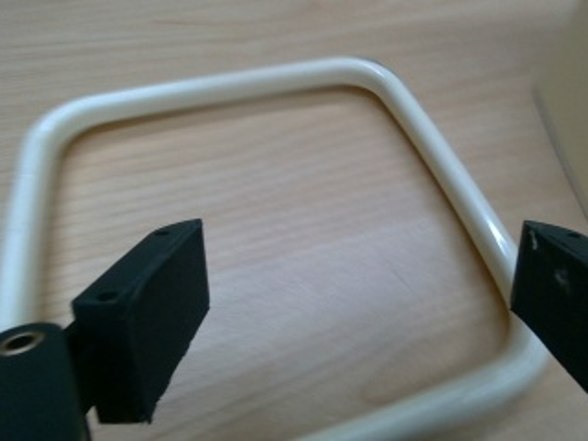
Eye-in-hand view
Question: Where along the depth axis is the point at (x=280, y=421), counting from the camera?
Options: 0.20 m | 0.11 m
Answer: 0.11 m

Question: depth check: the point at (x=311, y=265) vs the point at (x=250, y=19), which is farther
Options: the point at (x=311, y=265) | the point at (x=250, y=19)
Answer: the point at (x=250, y=19)

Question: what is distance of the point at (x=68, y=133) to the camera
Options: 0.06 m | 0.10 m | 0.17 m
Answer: 0.17 m

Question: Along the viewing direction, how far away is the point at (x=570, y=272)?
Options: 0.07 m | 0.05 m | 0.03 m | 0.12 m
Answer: 0.07 m

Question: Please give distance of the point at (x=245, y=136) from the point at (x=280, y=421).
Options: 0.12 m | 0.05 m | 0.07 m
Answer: 0.12 m

